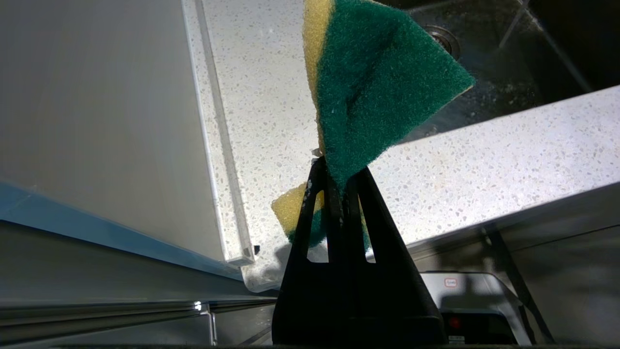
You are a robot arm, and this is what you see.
(1) Tell me the distance from the viewpoint to the point at (240,230).
Solution: 28.3 cm
(2) Estimate depth: the point at (600,36).
Solution: 53.6 cm
(3) please estimate depth for the point at (224,93)
Solution: 36.7 cm
(4) Which would the camera see as farther away: the point at (230,244) or the point at (244,284)?
Solution: The point at (244,284)
(5) What's the z-distance of the point at (410,224) from the camera?
Solution: 29.5 cm
(6) what is distance of the point at (547,295) to the camera
Solution: 83.7 cm
(7) Report the point-to-point distance between the point at (600,36) and the point at (410,224).
Solution: 54.6 cm
(8) Not the pixel distance, the real one: how far is the point at (244,284) from the point at (224,93)?
Solution: 21.3 cm
